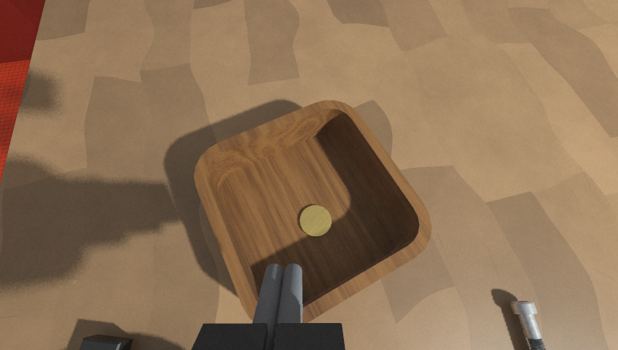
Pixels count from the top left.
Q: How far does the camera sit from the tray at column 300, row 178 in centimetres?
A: ~20.2 cm
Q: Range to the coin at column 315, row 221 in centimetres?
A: ~18.7 cm
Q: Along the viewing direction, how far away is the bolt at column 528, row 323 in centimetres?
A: ~16.2 cm
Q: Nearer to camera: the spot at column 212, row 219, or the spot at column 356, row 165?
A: the spot at column 212, row 219
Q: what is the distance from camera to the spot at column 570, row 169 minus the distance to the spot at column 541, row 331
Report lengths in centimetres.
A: ~4.7 cm
